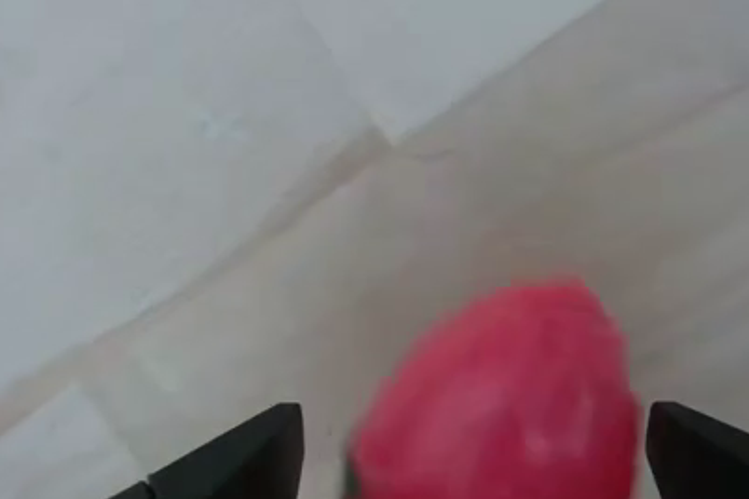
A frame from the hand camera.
The separation between the fingertips and the red toy fruit near <492, 453> measures 1.9 centimeters.
